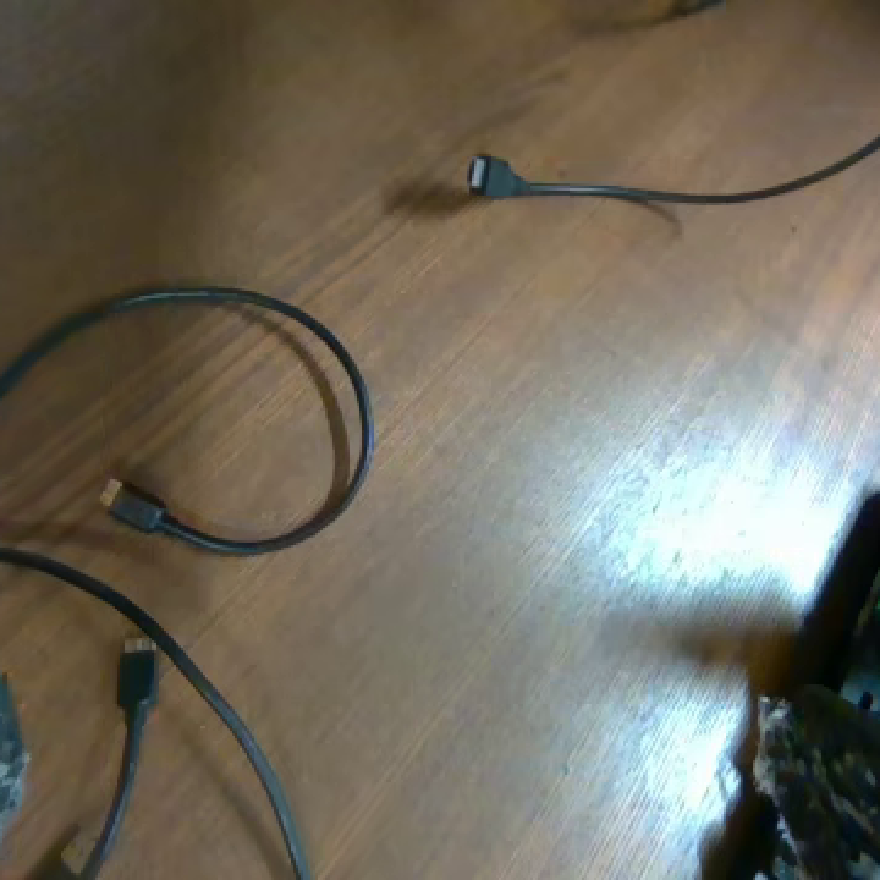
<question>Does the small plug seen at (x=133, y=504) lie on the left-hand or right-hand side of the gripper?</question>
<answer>left</answer>
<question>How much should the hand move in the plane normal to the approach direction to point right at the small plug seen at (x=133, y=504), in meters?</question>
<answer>left by 0.120 m, down by 0.101 m</answer>
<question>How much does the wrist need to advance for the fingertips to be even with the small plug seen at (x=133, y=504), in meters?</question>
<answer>0.221 m</answer>
